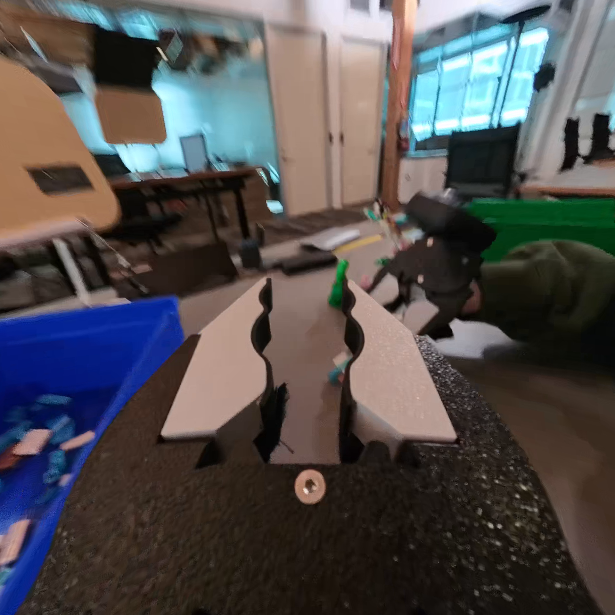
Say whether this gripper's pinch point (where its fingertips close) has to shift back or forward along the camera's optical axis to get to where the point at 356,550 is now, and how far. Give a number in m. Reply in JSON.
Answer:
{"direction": "back", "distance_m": 0.110}

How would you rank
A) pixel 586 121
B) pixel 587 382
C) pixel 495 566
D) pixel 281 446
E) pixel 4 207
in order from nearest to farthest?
1. pixel 495 566
2. pixel 281 446
3. pixel 587 382
4. pixel 4 207
5. pixel 586 121

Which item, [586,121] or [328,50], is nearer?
[328,50]

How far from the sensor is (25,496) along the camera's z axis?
8.28 inches

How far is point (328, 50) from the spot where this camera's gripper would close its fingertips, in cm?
515.0

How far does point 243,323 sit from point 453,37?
6471mm

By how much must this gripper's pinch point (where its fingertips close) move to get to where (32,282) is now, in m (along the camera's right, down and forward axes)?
(-1.502, -0.122, 1.258)

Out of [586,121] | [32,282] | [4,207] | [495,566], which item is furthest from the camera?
[586,121]

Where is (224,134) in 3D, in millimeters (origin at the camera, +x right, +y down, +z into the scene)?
(-1128, -2344, 3500)

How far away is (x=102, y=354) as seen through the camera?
0.30 metres

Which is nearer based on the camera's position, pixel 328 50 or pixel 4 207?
pixel 4 207

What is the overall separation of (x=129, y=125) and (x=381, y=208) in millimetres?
1498

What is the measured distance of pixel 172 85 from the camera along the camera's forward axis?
3.02 m

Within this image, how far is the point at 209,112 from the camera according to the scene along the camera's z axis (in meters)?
3.32

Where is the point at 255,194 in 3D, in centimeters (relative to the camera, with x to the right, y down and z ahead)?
(-81.1, -175.3, 399.5)

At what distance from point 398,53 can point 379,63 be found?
1.74 m

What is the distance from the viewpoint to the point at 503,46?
4.09 meters

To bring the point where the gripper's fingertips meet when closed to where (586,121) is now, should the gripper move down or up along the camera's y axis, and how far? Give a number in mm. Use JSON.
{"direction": "up", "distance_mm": 3425}

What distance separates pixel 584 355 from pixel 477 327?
108 millimetres

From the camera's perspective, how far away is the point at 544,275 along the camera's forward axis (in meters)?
0.27

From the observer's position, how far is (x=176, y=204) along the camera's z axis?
3.58 meters

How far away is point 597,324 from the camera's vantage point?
263 millimetres

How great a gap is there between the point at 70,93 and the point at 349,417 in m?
1.88

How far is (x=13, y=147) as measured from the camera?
13.72 inches

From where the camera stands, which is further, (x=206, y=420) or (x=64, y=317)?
(x=64, y=317)

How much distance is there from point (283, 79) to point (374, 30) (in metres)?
1.79

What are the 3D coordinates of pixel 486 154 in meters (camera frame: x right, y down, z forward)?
(1.274, -1.091, 1.841)
